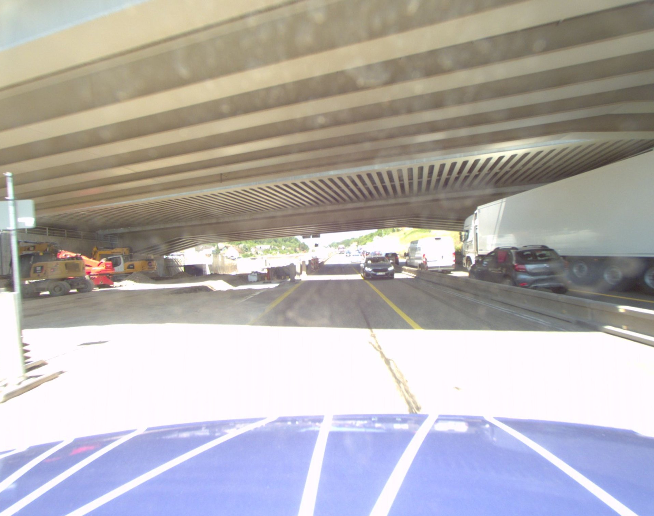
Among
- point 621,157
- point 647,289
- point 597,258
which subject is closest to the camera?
point 647,289

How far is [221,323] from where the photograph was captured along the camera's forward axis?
8.11 m

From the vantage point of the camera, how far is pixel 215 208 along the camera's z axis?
98.9 feet

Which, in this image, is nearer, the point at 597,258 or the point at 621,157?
the point at 597,258

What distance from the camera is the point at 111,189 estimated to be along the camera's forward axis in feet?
48.9

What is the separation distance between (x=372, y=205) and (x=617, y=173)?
2455 centimetres

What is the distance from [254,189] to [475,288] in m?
17.9

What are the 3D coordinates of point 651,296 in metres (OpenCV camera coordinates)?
(9.10, 1.08, 8.66)

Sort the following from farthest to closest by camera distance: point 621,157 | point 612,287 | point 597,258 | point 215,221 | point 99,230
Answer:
1. point 99,230
2. point 215,221
3. point 621,157
4. point 612,287
5. point 597,258

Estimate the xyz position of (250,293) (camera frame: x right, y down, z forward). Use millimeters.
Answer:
(-3571, 1684, 14431)

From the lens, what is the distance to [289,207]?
31.8m

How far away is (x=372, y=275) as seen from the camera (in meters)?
19.1

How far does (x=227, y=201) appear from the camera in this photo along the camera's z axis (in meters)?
26.9

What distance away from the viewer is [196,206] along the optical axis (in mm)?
28463

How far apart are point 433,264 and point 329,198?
40.5 feet

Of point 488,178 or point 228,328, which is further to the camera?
point 488,178

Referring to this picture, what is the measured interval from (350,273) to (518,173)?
14961mm

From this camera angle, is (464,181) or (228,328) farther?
(464,181)

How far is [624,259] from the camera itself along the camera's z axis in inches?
360

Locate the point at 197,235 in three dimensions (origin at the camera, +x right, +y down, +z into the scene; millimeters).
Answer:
(-17192, -2989, 41018)

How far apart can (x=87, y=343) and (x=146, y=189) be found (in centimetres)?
1074

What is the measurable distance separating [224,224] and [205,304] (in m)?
29.9

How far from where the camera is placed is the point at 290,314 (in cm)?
904
